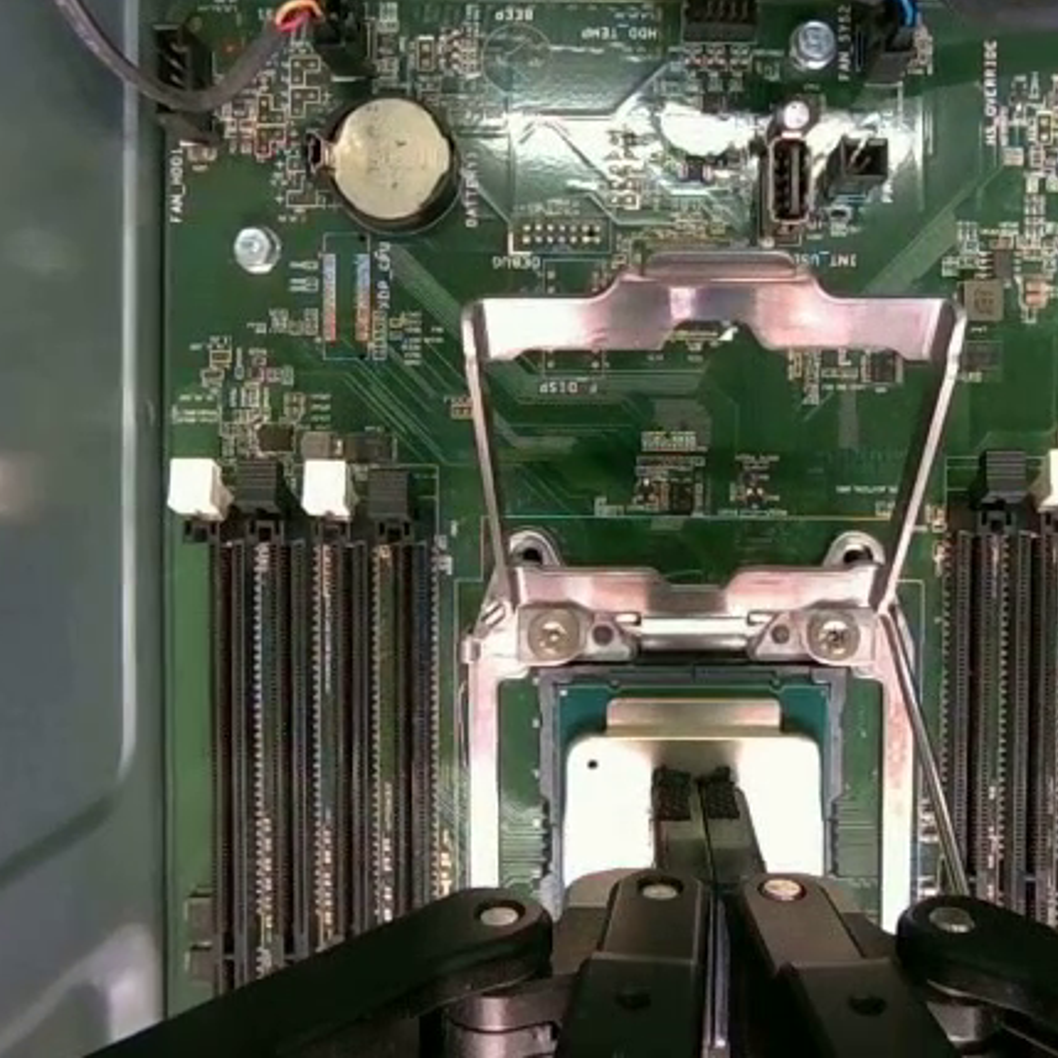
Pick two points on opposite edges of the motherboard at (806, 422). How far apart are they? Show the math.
Actual size ≈ 14.6 cm
Endpoints: (790, 857), (823, 0)
Size in pixels = sqrt((823 - 790)^2 + (857 - 0)^2) = 858 px
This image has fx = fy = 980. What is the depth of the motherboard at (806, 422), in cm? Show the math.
Distance = focal length * actual size / size in pixels = 980 * 14.6 / 858 = 16.7 cm
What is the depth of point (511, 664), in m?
0.166
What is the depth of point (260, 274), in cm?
16.8
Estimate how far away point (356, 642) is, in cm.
16.6
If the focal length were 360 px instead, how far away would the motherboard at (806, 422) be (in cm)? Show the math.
Distance = focal length * actual size / size in pixels = 360 * 14.6 / 858 = 6.1 cm
